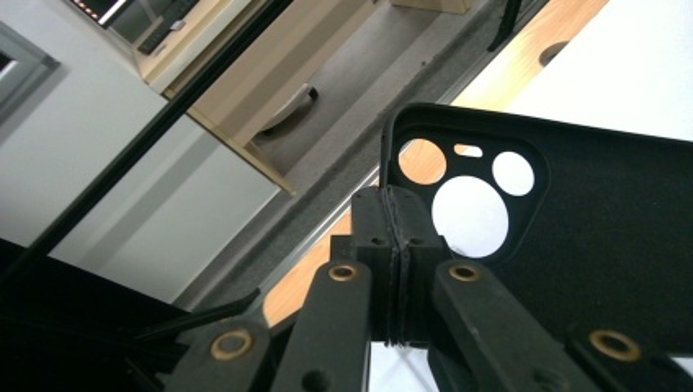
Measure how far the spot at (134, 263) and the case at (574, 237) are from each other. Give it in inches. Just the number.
61.8

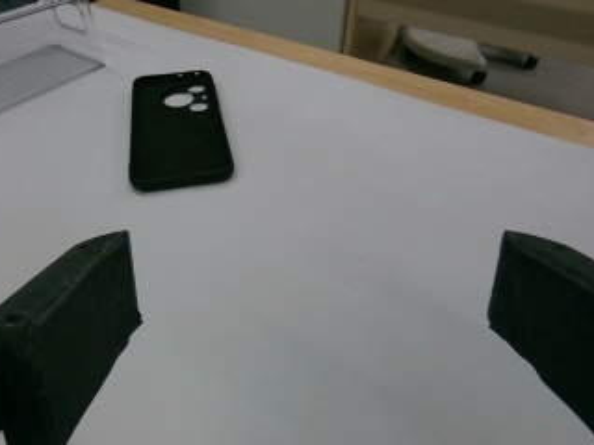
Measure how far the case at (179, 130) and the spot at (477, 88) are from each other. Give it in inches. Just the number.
67.8

